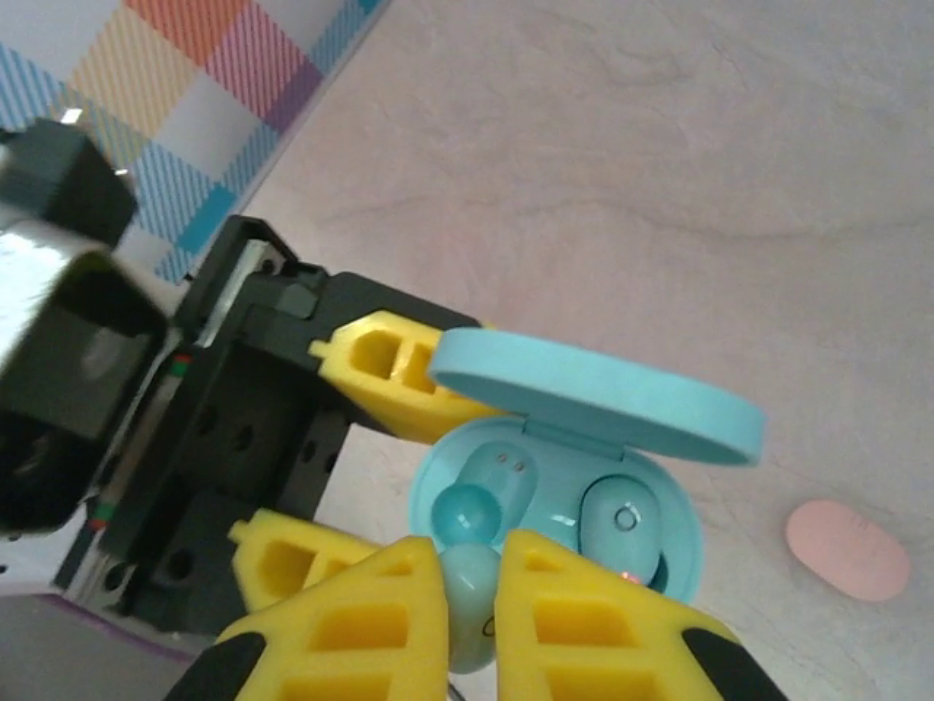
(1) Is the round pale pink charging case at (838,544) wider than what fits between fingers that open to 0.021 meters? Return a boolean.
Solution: True
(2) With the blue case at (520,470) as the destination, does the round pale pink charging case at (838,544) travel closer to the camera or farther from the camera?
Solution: closer
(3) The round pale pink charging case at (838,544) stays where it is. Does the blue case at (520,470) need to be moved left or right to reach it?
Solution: right
